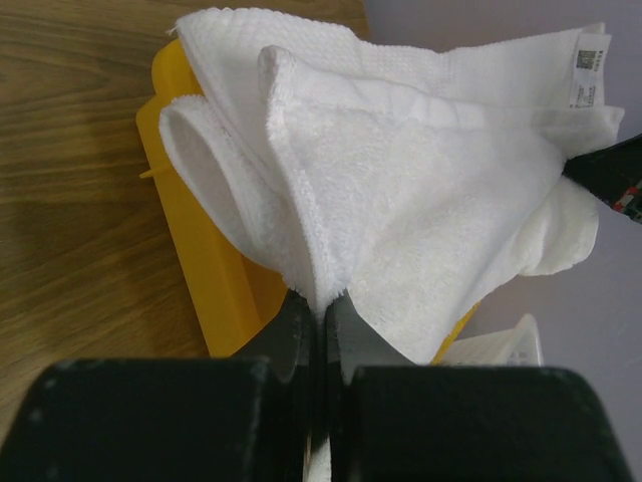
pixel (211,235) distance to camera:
0.18 m
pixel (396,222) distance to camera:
0.17 m
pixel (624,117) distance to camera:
0.36 m
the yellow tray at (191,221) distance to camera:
0.19 m
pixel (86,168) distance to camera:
0.19 m
